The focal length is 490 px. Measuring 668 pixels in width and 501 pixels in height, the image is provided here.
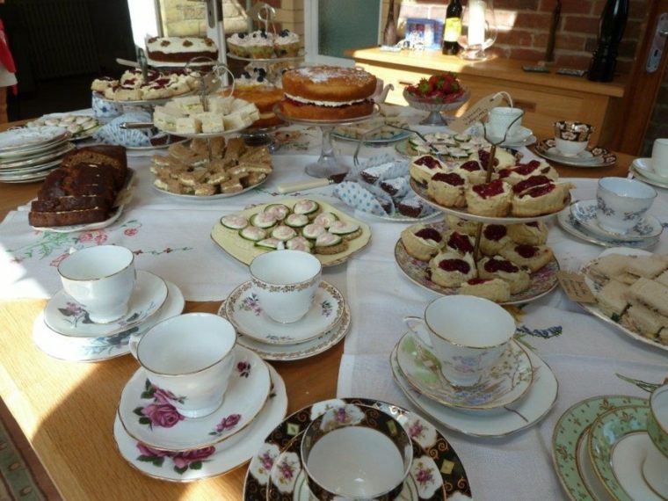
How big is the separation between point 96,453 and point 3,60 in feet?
10.8

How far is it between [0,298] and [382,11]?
3.34 m

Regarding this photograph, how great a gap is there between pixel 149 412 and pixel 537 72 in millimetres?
2711

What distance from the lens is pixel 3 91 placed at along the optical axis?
3.14m

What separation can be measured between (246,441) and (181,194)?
84 cm

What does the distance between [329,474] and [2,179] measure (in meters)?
1.32

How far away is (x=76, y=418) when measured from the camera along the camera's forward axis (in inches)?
27.0

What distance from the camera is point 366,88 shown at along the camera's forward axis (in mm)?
1447

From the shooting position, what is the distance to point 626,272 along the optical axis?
93cm

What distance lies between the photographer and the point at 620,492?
1.77 feet

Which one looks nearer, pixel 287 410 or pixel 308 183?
pixel 287 410

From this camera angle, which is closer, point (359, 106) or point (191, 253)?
point (191, 253)

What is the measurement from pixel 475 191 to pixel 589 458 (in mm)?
453

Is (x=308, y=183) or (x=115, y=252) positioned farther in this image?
(x=308, y=183)

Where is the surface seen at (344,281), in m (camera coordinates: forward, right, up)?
(1.01, 0.02, -0.06)

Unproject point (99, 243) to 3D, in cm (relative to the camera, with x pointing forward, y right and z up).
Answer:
(112, -54, 2)

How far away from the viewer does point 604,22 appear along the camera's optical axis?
2459 millimetres

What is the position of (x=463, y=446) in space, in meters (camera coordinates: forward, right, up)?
(0.64, 0.17, -0.26)

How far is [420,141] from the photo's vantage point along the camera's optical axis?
1.57 metres

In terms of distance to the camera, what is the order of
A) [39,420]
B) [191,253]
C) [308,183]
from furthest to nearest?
[308,183] > [191,253] > [39,420]

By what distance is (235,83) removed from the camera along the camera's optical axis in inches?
68.7

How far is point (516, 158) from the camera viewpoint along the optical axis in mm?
1290

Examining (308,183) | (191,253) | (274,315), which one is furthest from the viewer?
(308,183)
